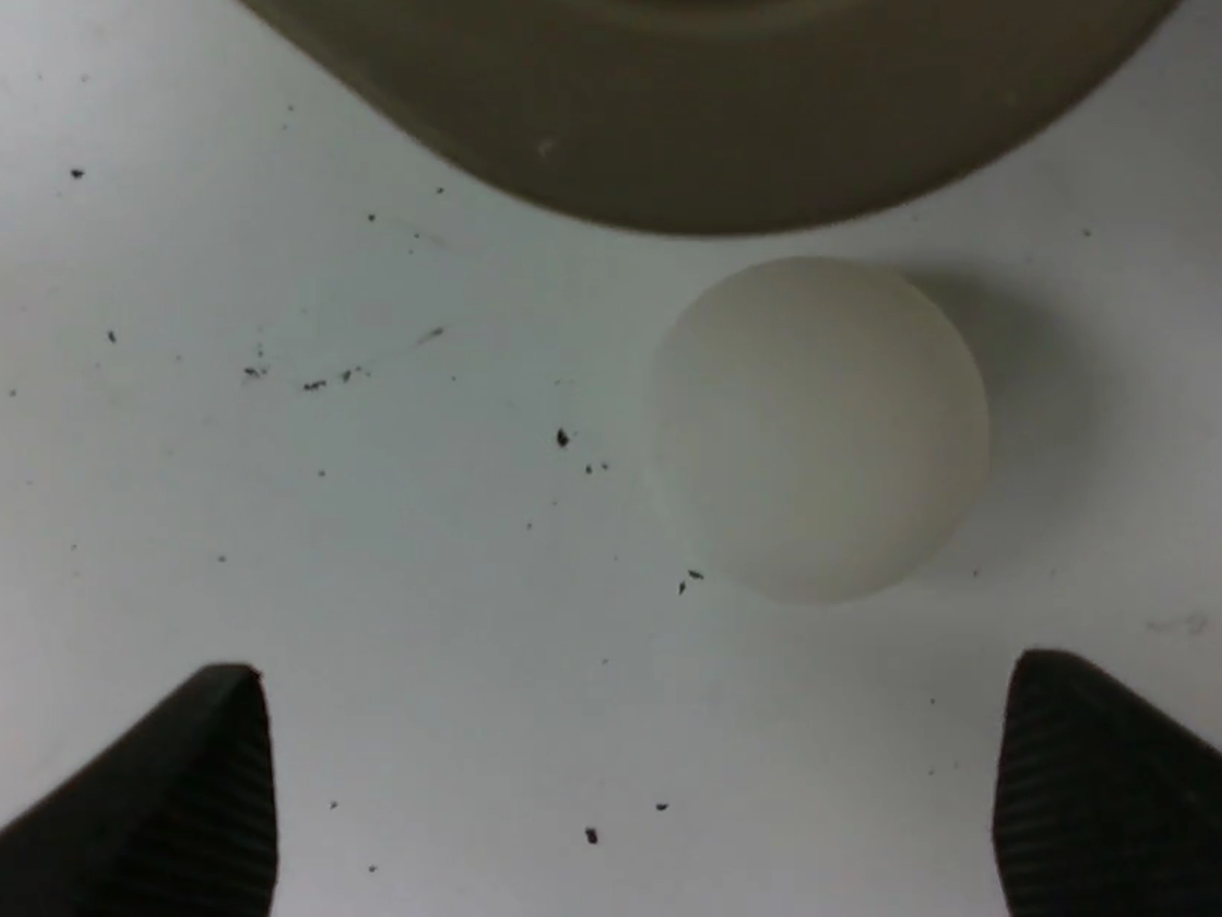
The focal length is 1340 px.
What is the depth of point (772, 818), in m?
0.191
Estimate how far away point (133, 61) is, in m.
0.185
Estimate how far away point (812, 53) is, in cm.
8.2
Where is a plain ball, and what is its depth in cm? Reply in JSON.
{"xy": [816, 387], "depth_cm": 15.7}
